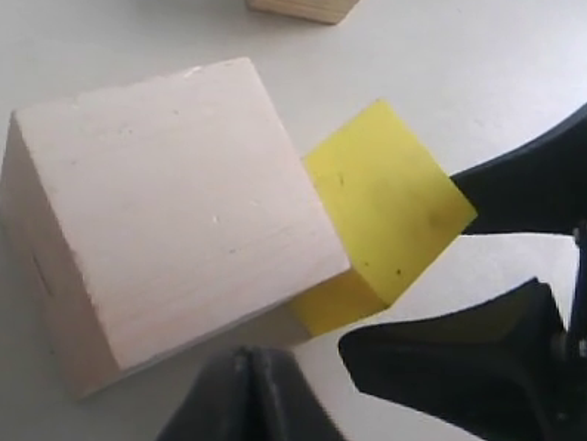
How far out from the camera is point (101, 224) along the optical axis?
199mm

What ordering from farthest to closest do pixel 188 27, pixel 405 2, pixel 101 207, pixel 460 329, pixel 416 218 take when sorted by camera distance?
pixel 405 2 → pixel 188 27 → pixel 416 218 → pixel 460 329 → pixel 101 207

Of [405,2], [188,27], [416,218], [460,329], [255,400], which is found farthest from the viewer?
[405,2]

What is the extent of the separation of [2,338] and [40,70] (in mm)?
110

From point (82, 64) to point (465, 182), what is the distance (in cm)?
16.4

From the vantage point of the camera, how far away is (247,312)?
0.688 ft

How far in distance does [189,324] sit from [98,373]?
0.114ft

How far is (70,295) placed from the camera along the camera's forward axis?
209mm

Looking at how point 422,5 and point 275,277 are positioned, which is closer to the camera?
point 275,277

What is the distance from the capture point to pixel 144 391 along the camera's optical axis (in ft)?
0.880

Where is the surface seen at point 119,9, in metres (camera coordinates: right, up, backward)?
(-0.077, 0.093, -0.317)

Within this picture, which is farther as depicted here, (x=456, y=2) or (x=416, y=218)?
(x=456, y=2)

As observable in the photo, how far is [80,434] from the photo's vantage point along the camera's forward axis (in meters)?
0.254

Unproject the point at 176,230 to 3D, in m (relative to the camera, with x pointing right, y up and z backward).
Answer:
(-0.034, -0.003, -0.208)

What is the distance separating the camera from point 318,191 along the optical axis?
0.258 m

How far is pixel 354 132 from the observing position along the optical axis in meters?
0.274

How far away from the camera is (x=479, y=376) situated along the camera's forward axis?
217 mm

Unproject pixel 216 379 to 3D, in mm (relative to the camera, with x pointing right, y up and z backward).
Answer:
(-11, -22, -102)

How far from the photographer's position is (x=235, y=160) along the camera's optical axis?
224mm

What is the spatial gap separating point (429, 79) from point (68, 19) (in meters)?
0.183

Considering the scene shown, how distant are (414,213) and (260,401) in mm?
184

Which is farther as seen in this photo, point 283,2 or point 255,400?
point 283,2

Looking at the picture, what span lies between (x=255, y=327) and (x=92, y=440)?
0.250 feet
